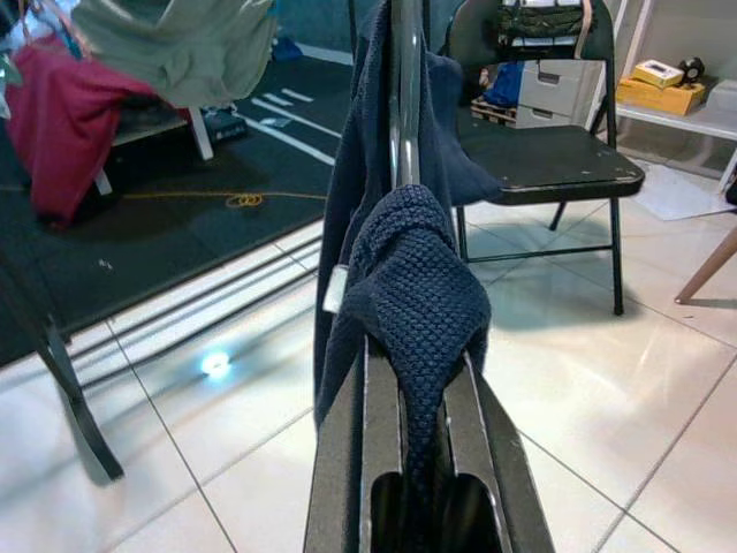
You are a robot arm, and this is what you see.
The depth of the surface at column 449, row 466 is 6.6 cm.
The depth gap between the surface at column 390, row 430 and the farther surface at column 608, row 347 is 101.7 cm.
The camera is separated from the surface at column 336, row 454 by 6.7 cm.
The estimated distance from the navy cloth at column 418, row 277 to the surface at column 585, row 144 is 117.7 cm.
From the camera's viewpoint, the farther of the surface at column 663, row 442 and the navy cloth at column 418, row 277 is the surface at column 663, row 442.
Looking through the camera, the surface at column 585, row 144 is about 110.4 cm away.
The distance between the lens and the surface at column 600, row 149 is 108.4 cm.
The real-world distance between the surface at column 390, row 430 and the surface at column 663, row 442 is approximately 103.7 cm.
